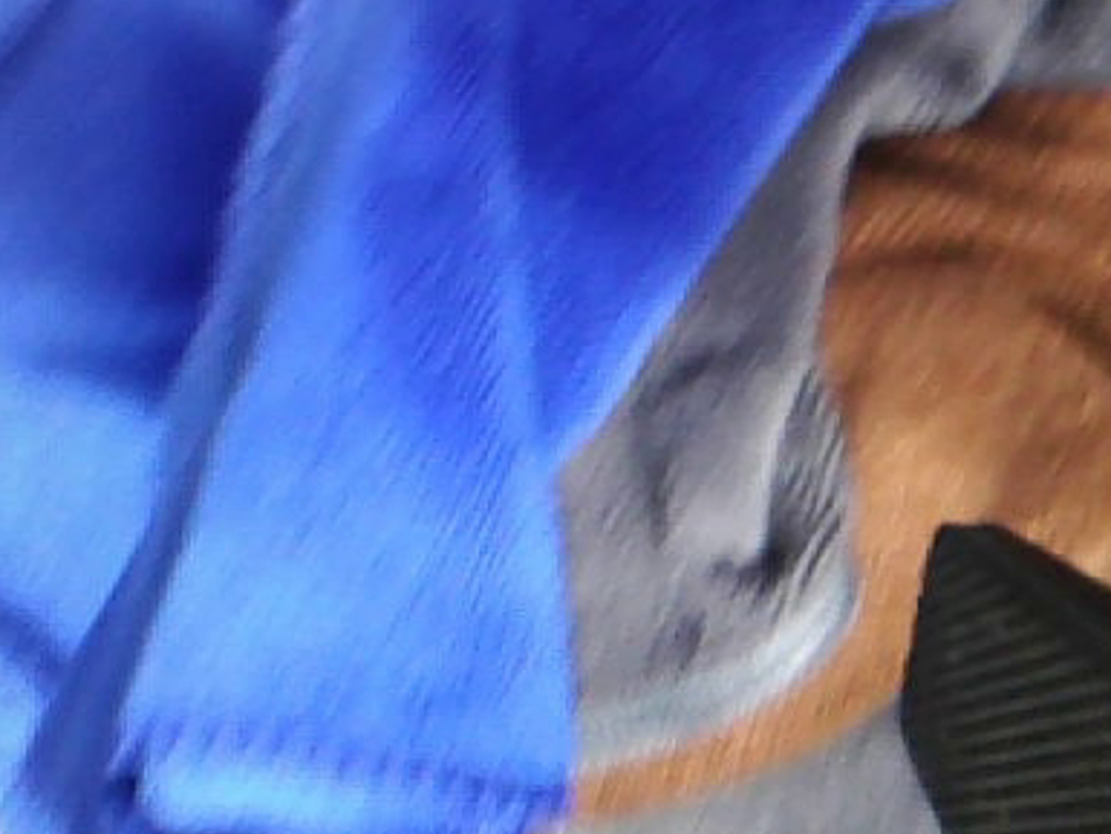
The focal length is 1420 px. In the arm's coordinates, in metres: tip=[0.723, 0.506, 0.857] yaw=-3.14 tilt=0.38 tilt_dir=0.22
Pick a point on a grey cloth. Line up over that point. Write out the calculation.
Grey cloth: at (740, 468)
Going straight down, the gripper lands at: (494, 395)
Gap right in the image ≈ 0.026 m
Gap up in the image ≈ -0.014 m
Image right, in the arm's axes = (cos(yaw), sin(yaw)) = (cos(-3.14), sin(-3.14)) = (-1.000, -0.002)
Image up, in the arm's axes = (-sin(yaw), cos(yaw)) = (0.002, -1.000)
Move = gap right × image right + gap up × image up = 0.026 × (-1.000, -0.002) + (-0.014) × (0.002, -1.000) = (-0.026, 0.014) m
Goal = tip + move = (0.723, 0.506) + (-0.026, 0.014) = (0.697, 0.520) m
Distance to move = √((-0.026)² + 0.014²) = 0.030 m
Lined up before moving (within 0.02 m)? 0.030 ≥ 0.02, so no
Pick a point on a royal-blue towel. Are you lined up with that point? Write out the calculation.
Royal-blue towel: at (18, 93)
Going straight down, the gripper lands at: (494, 395)
Gap right in the image ≈ -0.056 m
Gap up in the image ≈ 0.028 m
Image right, in the arm's axes = (cos(yaw), sin(yaw)) = (cos(-3.14), sin(-3.14)) = (-1.000, -0.002)
Image up, in the arm's axes = (-sin(yaw), cos(yaw)) = (0.002, -1.000)
Move = gap right × image right + gap up × image up = -0.056 × (-1.000, -0.002) + 0.028 × (0.002, -1.000) = (0.056, -0.028) m
Goal = tip + move = (0.723, 0.506) + (0.056, -0.028) = (0.779, 0.478) m
Distance to move = √(0.056² + (-0.028)²) = 0.063 m
Lined up (within 0.02 m)? 0.063 ≥ 0.02, so no
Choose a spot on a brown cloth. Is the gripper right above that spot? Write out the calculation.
Brown cloth: at (1057, 324)
Going straight down, the gripper lands at: (494, 395)
Gap right in the image ≈ 0.057 m
Gap up in the image ≈ 0.005 m
Image right, in the arm's axes = (cos(yaw), sin(yaw)) = (cos(-3.14), sin(-3.14)) = (-1.000, -0.002)
Image up, in the arm's axes = (-sin(yaw), cos(yaw)) = (0.002, -1.000)
Move = gap right × image right + gap up × image up = 0.057 × (-1.000, -0.002) + 0.005 × (0.002, -1.000) = (-0.057, -0.005) m
Goal = tip + move = (0.723, 0.506) + (-0.057, -0.005) = (0.666, 0.501) m
Distance to move = √((-0.057)² + (-0.005)²) = 0.057 m
Lined up (within 0.02 m)? 0.057 ≥ 0.02, so no
